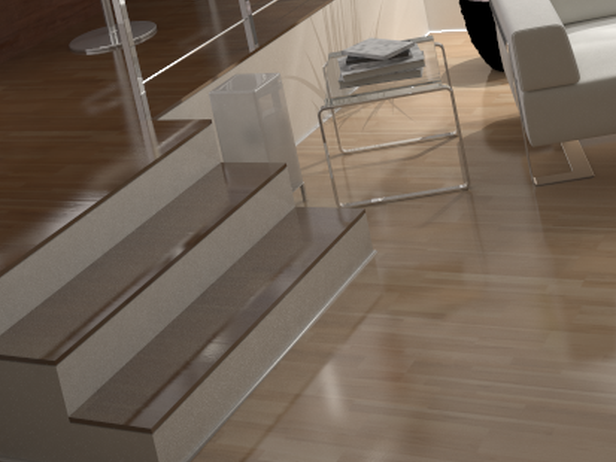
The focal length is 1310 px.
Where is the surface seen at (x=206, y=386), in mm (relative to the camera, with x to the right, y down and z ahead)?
(-256, 377, 3452)

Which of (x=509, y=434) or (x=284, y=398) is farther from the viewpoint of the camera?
(x=284, y=398)

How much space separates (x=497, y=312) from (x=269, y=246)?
0.72m

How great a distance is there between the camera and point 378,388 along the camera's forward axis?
3.52m

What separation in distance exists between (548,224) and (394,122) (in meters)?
1.24

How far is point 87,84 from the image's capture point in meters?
5.02

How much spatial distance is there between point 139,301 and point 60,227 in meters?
0.32

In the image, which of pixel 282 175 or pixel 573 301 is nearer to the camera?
pixel 573 301

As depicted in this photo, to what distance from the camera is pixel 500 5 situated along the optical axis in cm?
447

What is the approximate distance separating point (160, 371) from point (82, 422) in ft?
0.79

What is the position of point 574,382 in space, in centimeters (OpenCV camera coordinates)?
(64, 35, 337)

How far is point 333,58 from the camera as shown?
16.0ft

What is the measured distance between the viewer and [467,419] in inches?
131

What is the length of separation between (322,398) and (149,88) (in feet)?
5.50

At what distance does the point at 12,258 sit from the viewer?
140 inches

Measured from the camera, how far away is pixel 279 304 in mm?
3752

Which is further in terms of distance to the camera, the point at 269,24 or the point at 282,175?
the point at 269,24

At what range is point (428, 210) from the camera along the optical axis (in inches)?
176

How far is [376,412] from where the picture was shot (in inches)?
135

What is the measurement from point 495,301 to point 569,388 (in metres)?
0.50

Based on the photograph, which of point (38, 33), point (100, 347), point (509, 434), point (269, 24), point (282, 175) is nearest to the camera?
point (509, 434)

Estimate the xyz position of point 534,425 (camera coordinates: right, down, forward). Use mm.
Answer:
(521, 432, 3246)

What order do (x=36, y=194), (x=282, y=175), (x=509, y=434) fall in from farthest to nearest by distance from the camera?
(x=282, y=175)
(x=36, y=194)
(x=509, y=434)
